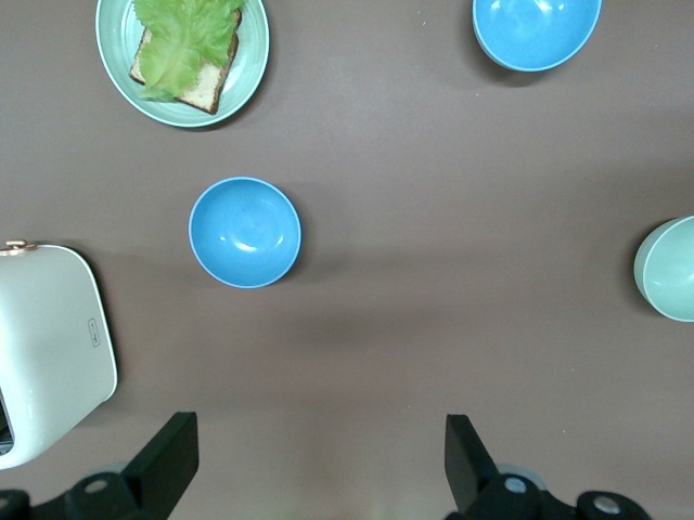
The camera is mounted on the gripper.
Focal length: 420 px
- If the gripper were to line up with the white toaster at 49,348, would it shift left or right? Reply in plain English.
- For alignment with the white toaster at 49,348, the direction of travel is left.
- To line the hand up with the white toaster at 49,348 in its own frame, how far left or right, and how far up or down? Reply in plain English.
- Aligning the claw with the white toaster at 49,348 in the tool frame takes 329 mm left and 58 mm down.
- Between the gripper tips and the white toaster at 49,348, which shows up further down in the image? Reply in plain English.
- In the image, the gripper tips appear further down.
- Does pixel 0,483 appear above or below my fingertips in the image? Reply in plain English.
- Pixel 0,483 appears below the fingertips in the image.
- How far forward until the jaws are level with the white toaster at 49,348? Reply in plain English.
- Ignoring sideways offset, the white toaster at 49,348 is ahead of the fingertips along the tool axis by 300 mm.
